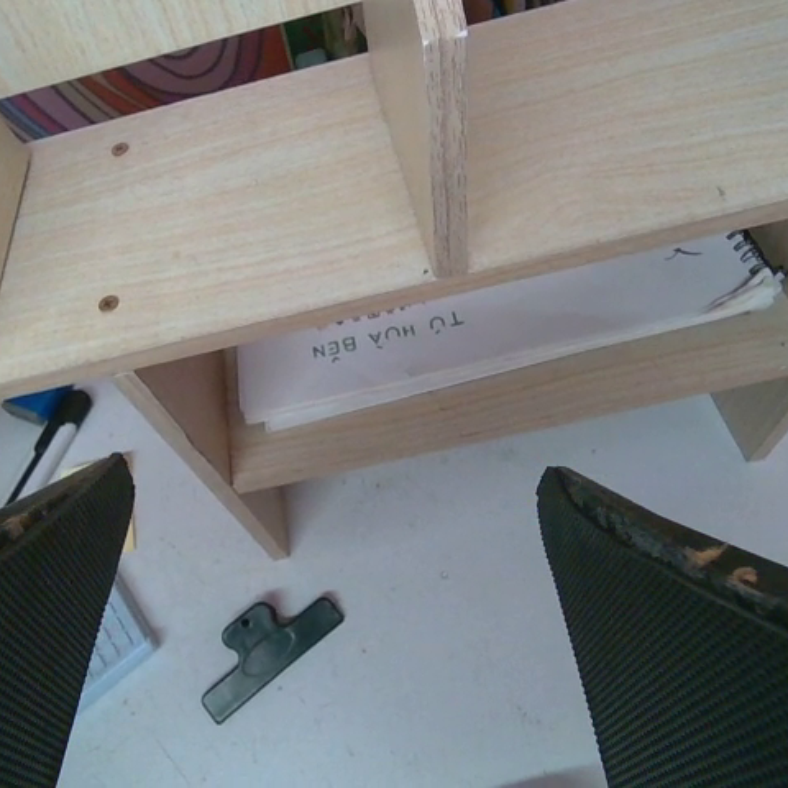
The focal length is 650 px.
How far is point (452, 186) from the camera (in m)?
0.194
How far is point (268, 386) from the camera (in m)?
0.357
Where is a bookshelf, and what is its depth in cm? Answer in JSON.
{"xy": [567, 135], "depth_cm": 25.4}
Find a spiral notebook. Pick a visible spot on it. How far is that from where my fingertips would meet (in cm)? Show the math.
Where the fingertips would meet: at (334, 477), depth: about 14.9 cm
Spiral notebook: at (307, 376), depth: about 35.5 cm
Forward = object depth - fingertip depth = 35.5 - 14.9 = 20.6 cm
Right of the fingertips: about -1.7 cm
Down from the fingertips: about -3.1 cm
Total distance = sqrt(forward^2 + right^2 + down^2) = sqrt(20.6^2 + (-1.7)^2 + (-3.1)^2) = 20.9 cm
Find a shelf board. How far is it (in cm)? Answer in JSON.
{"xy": [760, 345], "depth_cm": 33.1}
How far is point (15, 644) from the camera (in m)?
0.097
